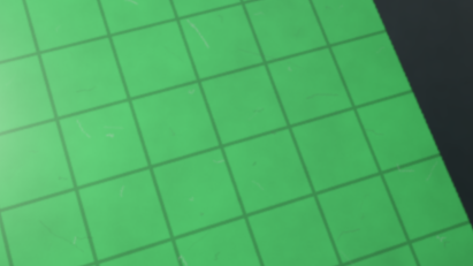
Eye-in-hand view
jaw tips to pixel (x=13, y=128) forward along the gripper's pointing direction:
20.8 cm
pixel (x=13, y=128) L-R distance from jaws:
Left by 14.7 cm
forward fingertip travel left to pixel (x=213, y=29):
24.0 cm
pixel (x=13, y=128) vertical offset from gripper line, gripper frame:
Up by 9.4 cm
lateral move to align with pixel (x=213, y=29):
Left by 0.9 cm
